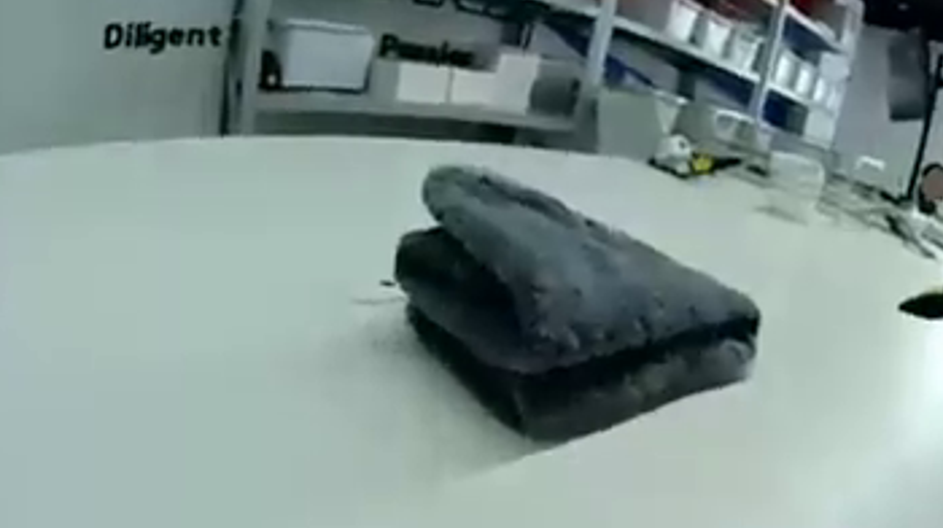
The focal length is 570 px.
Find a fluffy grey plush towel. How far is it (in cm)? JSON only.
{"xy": [575, 327], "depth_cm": 24.9}
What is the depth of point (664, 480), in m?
0.251
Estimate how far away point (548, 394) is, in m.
0.257
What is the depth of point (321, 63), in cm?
195.9
